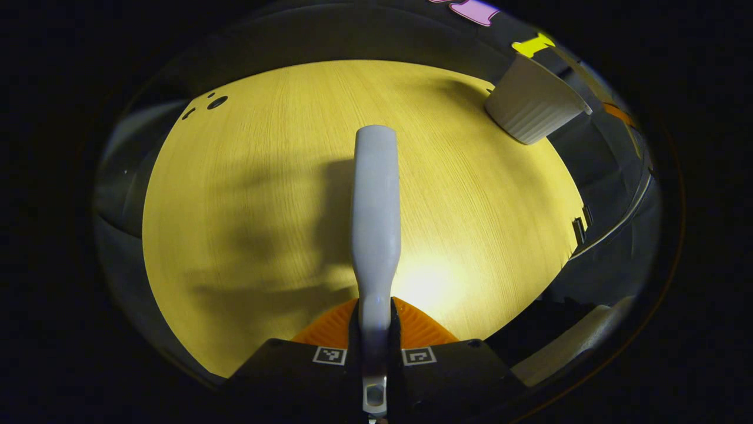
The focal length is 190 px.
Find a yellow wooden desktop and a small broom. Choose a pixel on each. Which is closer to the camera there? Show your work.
Yellow wooden desktop: pixel (247, 194), depth ≈ 16.3 cm
Small broom: pixel (375, 206), depth ≈ 10.7 cm
Depths: 10.7 < 16.3
Answer: small broom
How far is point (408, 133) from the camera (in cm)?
22.7
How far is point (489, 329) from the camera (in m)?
0.164
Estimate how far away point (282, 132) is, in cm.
19.1
